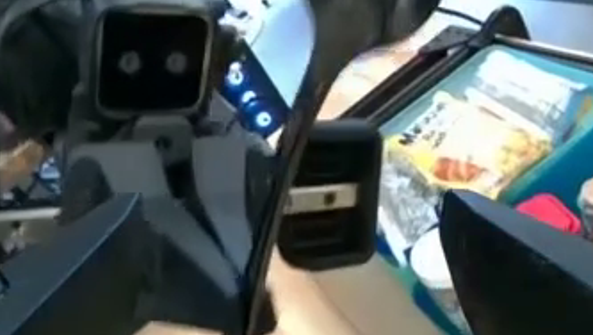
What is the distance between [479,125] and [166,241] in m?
0.435

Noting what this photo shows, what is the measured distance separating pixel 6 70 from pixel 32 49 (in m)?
0.015

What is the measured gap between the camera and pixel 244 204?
7.22 inches

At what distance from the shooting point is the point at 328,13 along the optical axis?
0.321 feet

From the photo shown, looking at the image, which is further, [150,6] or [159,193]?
[150,6]

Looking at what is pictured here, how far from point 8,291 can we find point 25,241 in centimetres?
13.4

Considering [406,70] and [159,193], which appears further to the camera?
[406,70]

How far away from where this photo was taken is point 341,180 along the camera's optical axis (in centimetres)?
24.2

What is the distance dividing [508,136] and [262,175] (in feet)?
1.260

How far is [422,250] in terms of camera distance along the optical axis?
421 mm

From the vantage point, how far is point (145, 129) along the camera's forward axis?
0.684 ft

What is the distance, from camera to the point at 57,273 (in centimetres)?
7.2

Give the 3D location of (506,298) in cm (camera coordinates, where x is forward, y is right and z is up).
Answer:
(9.6, 3.3, -2.0)

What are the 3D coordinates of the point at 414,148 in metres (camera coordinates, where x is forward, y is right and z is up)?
(0.515, 0.101, 0.017)

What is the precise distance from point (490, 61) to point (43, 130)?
485mm

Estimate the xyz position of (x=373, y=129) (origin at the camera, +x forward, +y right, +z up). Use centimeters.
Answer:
(24.1, 3.1, 1.6)

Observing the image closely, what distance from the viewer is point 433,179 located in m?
0.486

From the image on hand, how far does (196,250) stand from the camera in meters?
0.156

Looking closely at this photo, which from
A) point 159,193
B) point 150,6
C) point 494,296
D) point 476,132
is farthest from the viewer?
point 476,132

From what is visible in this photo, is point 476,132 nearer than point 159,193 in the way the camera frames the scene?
No

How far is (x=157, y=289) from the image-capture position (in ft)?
0.546

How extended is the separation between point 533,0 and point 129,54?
8.777 feet

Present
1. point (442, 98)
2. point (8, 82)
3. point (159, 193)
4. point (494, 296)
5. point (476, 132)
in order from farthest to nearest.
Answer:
point (442, 98) → point (476, 132) → point (8, 82) → point (159, 193) → point (494, 296)
